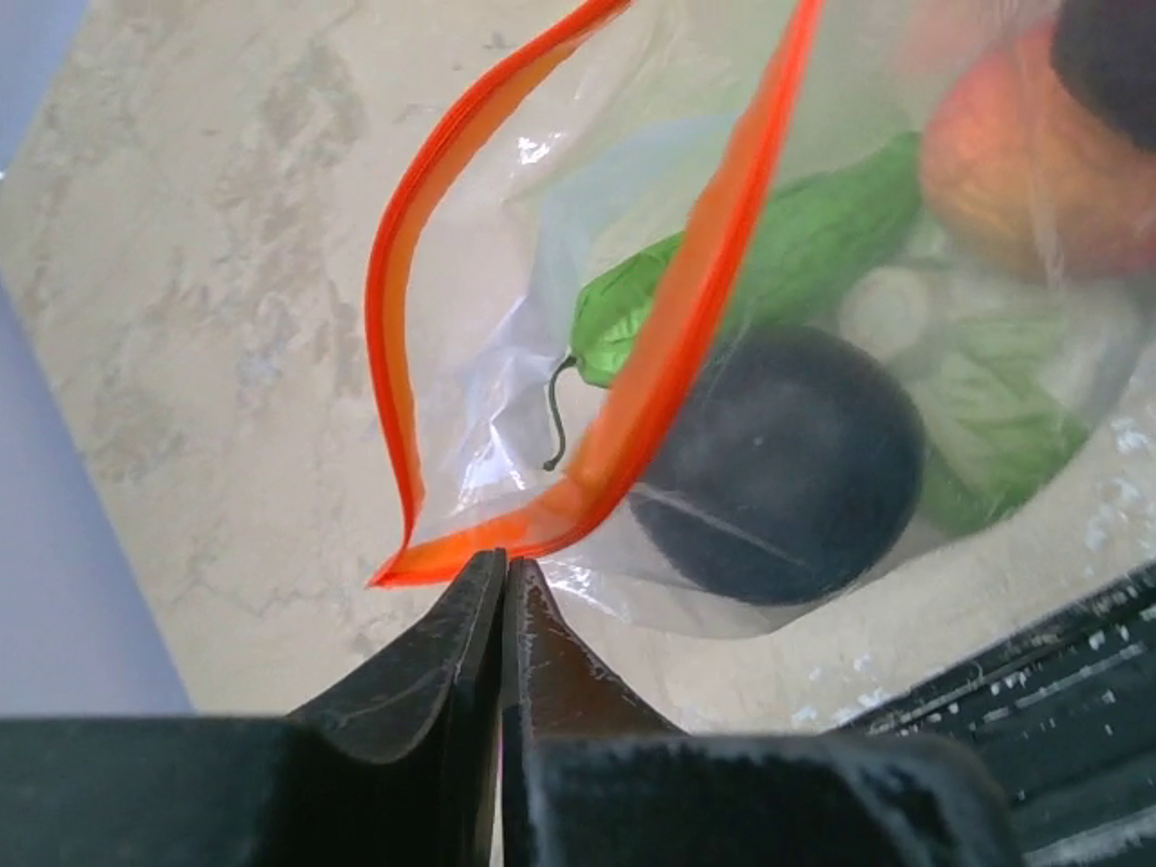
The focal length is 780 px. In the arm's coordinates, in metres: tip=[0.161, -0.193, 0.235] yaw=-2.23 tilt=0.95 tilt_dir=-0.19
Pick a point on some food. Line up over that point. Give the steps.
Food: pixel (1124, 212)
Where the gripper would land: (799, 482)
Offset right in the image ≈ 0.113 m
Offset up in the image ≈ 0.100 m
Image right, in the arm's axes = (cos(yaw), sin(yaw)) = (cos(-2.23), sin(-2.23)) = (-0.612, -0.790)
Image up, in the arm's axes = (-sin(yaw), cos(yaw)) = (0.790, -0.612)
Move = offset right · image right + offset up · image up = 0.113 · (-0.612, -0.790) + 0.100 · (0.790, -0.612) = (0.010, -0.150) m
New position = tip + move = (0.161, -0.193) + (0.010, -0.150) = (0.171, -0.343) m
Distance to move = √(0.010² + (-0.150)²) = 0.150 m
Lined up to begin with (within 0.02 m)? 0.150 ≥ 0.02, so no
